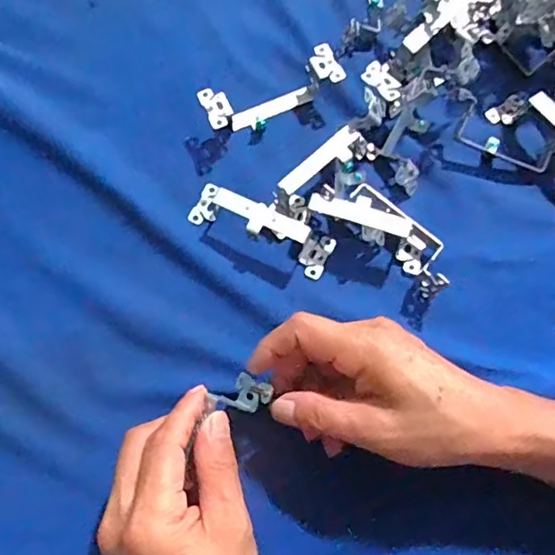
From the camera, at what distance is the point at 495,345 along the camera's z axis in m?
0.358

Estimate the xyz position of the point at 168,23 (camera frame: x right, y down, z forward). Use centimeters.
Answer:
(-9.0, -20.9, 43.3)

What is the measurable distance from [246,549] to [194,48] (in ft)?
1.209

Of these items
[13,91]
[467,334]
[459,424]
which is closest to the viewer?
[459,424]

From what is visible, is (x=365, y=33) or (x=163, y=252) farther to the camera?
(x=365, y=33)

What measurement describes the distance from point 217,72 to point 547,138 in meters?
0.261

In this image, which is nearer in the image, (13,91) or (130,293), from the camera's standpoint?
(130,293)

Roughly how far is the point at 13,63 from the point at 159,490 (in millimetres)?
355

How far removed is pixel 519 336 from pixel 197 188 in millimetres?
253

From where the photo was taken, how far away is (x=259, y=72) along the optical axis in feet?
1.376

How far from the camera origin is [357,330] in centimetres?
28.6

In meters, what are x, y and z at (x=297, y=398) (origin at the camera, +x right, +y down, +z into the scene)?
(0.011, 0.070, 0.298)

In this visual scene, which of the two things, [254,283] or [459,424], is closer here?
[459,424]

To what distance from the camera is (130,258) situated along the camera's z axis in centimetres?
37.0

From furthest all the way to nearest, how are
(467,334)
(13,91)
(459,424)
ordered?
1. (13,91)
2. (467,334)
3. (459,424)

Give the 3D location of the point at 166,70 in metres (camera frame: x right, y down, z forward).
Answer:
(-0.089, -0.164, 0.417)

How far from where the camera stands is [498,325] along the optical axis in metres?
0.364

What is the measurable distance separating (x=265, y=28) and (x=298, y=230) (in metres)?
0.193

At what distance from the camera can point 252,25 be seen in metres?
0.436

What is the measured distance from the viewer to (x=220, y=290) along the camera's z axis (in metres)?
0.365

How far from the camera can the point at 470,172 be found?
1.309 feet

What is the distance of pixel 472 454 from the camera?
0.899 ft

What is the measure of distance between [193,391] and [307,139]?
21.9cm
